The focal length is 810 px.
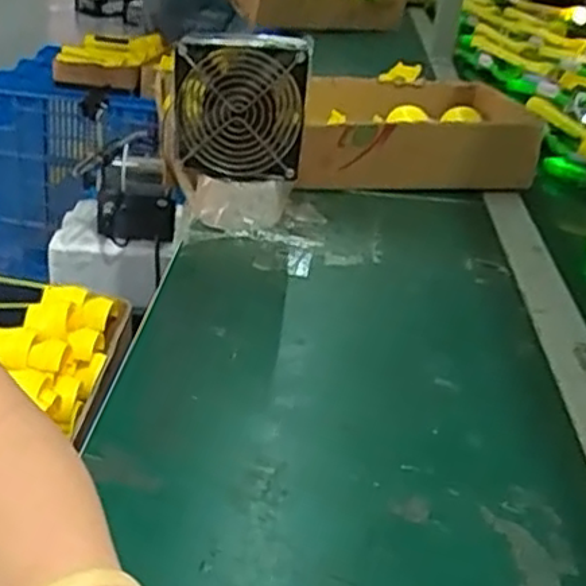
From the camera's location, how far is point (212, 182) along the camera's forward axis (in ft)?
2.510

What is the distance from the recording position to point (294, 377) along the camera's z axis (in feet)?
1.831

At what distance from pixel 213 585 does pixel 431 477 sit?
15.3cm

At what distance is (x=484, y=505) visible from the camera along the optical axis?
464 mm

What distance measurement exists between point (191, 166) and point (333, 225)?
14.9cm

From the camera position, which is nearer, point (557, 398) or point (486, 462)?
point (486, 462)

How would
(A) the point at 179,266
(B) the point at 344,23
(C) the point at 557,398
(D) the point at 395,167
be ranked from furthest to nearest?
(B) the point at 344,23 > (D) the point at 395,167 > (A) the point at 179,266 > (C) the point at 557,398

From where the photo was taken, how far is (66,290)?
817 mm

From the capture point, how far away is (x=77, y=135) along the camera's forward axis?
6.349 feet

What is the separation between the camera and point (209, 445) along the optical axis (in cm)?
48.2

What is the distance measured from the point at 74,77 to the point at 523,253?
145.2 cm

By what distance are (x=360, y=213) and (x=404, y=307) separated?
0.197m

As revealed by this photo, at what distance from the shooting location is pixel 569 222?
3.263 ft

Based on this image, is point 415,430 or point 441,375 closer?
point 415,430

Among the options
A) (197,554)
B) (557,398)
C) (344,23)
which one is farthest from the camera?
(344,23)

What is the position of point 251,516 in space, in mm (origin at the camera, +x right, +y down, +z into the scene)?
(-23, 122, 436)

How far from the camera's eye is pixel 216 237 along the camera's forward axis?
76.4 centimetres

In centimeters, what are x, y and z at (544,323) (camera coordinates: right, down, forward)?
(19.4, 2.5, 66.5)

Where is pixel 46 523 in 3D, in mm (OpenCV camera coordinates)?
(-92, 86, 289)

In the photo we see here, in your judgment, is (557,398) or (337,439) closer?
(337,439)

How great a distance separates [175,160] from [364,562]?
474 mm

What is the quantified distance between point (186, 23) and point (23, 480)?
216.9cm

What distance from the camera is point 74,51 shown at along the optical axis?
195.5 centimetres
